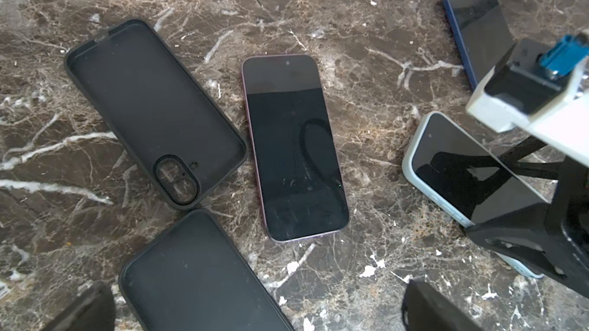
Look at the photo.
To open up space between the gripper and the black phone case seen at [166, 120], which way should the gripper move sideways?
Right.
which direction does the blue phone seen at [482, 33] need to be dragged to reach the purple-edged phone seen at [296, 161], right or left?
Left.
Image-space vertical direction needed to move the purple-edged phone seen at [296, 161] onto the blue phone seen at [482, 33]: up or down?
Up.
In the image, is the blue phone seen at [482, 33] down or up with respect to the black phone case seen at [166, 120]?
Up.
